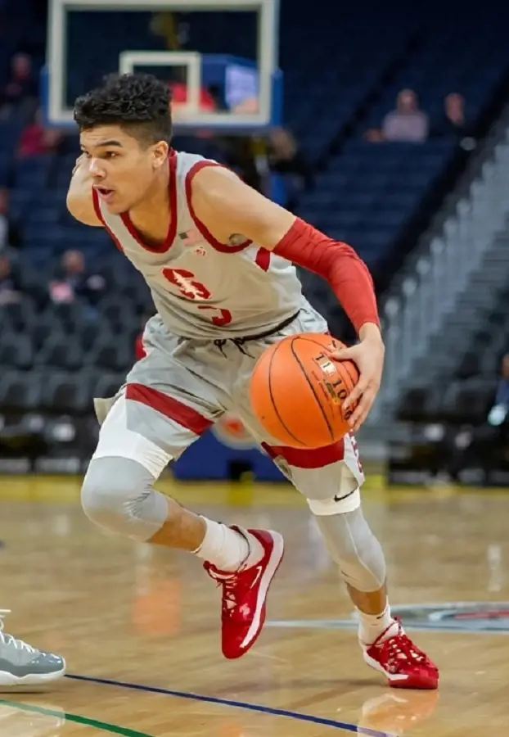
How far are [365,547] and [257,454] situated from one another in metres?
8.34

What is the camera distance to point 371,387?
3756 mm

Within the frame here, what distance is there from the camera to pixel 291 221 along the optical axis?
396 cm

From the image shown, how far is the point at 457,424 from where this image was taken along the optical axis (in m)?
12.5

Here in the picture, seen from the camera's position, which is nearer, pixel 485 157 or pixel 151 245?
pixel 151 245

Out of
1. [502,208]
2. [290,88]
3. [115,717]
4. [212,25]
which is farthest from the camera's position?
[290,88]

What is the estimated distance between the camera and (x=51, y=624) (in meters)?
5.39

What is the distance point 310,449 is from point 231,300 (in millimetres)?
502

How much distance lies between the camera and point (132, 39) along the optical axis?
12312 mm

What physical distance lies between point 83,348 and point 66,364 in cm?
26

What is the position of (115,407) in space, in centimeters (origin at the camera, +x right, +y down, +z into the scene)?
(-40, 11, 430)

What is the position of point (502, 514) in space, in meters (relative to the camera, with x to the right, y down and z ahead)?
(1.64, 0.97, 9.98)

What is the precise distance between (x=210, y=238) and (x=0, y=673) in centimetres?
134

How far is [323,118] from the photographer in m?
16.9

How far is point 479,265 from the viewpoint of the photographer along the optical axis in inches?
574

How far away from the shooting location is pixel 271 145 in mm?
14539

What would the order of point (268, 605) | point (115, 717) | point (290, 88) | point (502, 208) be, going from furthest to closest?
1. point (290, 88)
2. point (502, 208)
3. point (268, 605)
4. point (115, 717)

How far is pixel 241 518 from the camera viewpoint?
31.0 ft

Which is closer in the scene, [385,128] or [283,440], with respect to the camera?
[283,440]

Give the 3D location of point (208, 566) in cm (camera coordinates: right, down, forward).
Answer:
(-14, 58, 443)

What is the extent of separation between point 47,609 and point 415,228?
979 centimetres

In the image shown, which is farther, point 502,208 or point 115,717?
point 502,208

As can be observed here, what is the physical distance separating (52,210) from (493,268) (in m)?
4.62
